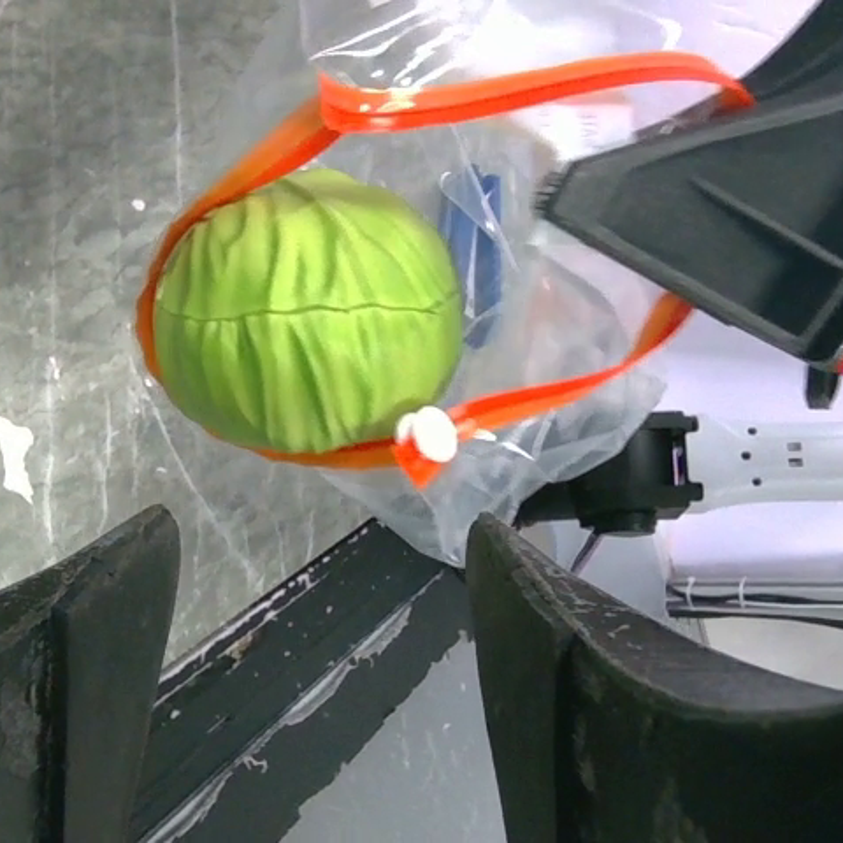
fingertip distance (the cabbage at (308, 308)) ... 2.7 inches
